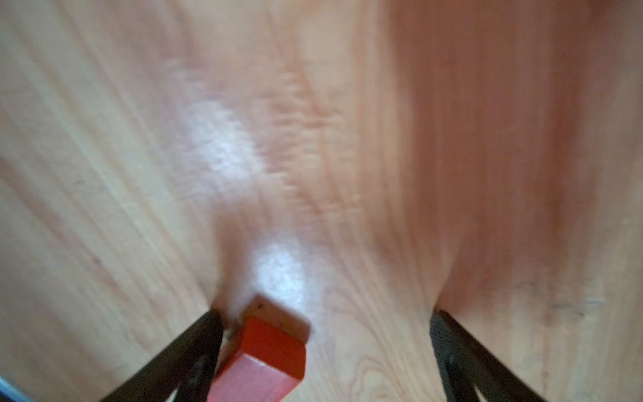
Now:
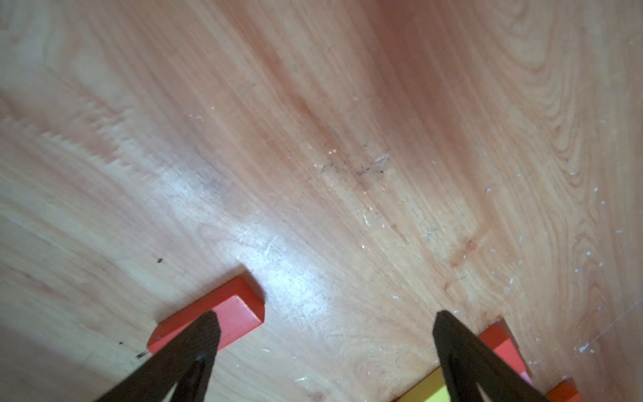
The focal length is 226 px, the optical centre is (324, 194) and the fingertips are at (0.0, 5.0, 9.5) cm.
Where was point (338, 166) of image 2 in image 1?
[538, 289]
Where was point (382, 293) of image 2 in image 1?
out of view
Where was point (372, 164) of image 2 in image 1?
[579, 303]
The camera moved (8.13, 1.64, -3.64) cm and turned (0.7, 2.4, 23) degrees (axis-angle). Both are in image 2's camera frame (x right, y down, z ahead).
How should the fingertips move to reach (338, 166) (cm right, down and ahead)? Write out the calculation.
Same point in image 1: (538, 289)
Lens distortion: small
Corrected for the turn = (538, 289) rotated by (-0.7, -2.4, -23) degrees = (541, 202)
Disparity in x = 541 - 338 = 203 px
Pixels from centre = 541 - 324 = 217 px
Depth = (focal length * move right - pixels from centre * move ahead) / disparity = (226 * 8.13 - 217 * (-3.64)) / 203 = (1837.38 - (-789.88)) / 203 = 2627.26 / 203 = 12.9 cm
Right of the camera = (x - centre x) * depth / focal length = (338 - 324) * 12.9 / 226 = 0.8 cm
Down from the camera = (y - centre y) * depth / focal length = (166 - 194) * 12.9 / 226 = -1.6 cm
Offset = (right, down, depth) - fingertips = (0.8, -1.6, 12.9) - (0.0, 5.0, 9.5) = (0.8, -6.6, 3.4) cm
Would the fingertips close on that exact spot? no
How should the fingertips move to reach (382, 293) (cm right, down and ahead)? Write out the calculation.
Same point in image 1: out of view, so can't triangulate
Depth by eye ≈ 16.8 cm
Right of the camera ≈ 4.3 cm
Down from the camera ≈ 6.9 cm
Offset = (right, down, depth) - fingertips = (4.3, 6.9, 16.8) - (0.0, 5.0, 9.5) = (4.3, 1.9, 7.3) cm
Would the fingertips close on that exact spot? no
